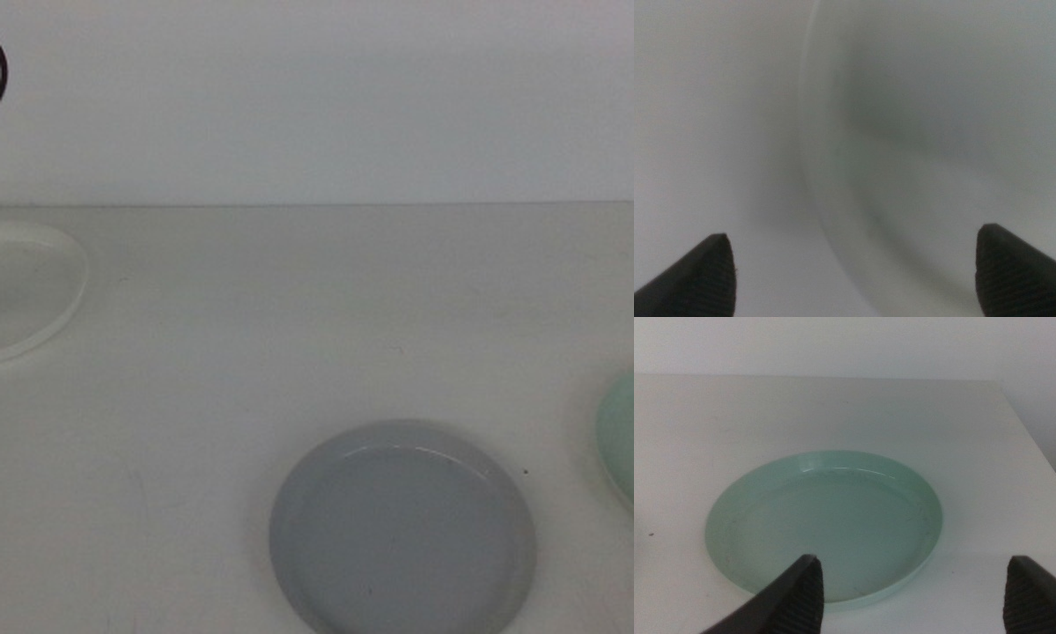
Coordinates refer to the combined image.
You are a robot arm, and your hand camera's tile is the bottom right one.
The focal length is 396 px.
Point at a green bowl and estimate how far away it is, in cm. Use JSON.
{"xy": [826, 521], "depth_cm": 34.1}
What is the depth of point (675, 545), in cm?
31.3
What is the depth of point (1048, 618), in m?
0.090
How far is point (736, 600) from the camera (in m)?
0.271
